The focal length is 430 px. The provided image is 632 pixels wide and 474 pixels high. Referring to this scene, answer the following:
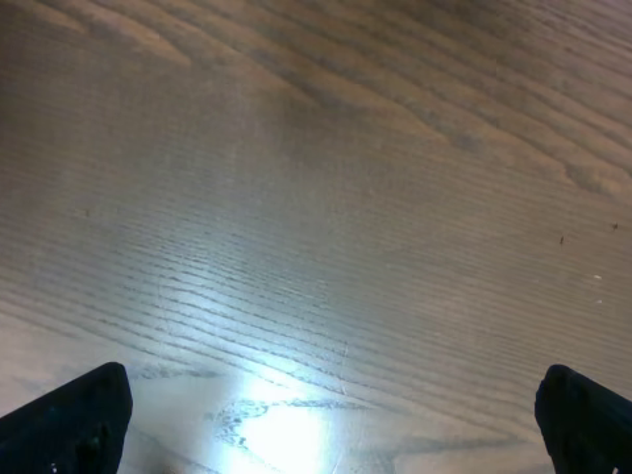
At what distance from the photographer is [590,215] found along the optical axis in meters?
0.273

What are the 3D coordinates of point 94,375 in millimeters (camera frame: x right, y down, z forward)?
(-45, 28, 89)

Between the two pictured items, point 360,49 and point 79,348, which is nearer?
point 360,49

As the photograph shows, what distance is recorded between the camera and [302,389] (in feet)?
0.941

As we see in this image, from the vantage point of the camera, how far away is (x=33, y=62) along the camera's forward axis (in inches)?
9.77

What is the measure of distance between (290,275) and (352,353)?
0.067 metres

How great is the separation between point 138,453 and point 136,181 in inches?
7.20

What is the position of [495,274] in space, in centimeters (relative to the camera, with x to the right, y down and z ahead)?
(11.9, 2.5, 27.8)

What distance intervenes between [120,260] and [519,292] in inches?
10.18

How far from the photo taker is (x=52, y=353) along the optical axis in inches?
10.90

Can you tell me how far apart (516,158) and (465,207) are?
4.4 centimetres

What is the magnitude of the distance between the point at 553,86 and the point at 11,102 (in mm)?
324

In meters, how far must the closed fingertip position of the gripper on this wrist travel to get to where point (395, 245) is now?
0.186

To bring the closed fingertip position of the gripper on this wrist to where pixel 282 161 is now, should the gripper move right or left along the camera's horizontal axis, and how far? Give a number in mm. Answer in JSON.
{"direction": "left", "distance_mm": 23}

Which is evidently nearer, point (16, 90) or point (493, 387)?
point (16, 90)

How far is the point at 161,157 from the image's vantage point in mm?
259

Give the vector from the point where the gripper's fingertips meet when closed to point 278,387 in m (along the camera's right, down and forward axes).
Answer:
(-0.027, 0.067, 0.191)

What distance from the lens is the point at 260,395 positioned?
0.940ft

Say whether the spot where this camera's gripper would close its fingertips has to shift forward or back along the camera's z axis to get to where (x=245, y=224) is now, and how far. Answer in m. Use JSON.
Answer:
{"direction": "forward", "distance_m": 0.172}

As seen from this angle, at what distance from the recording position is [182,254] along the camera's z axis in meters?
0.269

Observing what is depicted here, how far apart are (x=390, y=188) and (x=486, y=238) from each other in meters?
0.072

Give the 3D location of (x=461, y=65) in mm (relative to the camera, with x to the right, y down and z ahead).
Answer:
(88, -104, 255)

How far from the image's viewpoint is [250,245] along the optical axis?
269 mm

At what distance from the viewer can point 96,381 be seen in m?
0.089
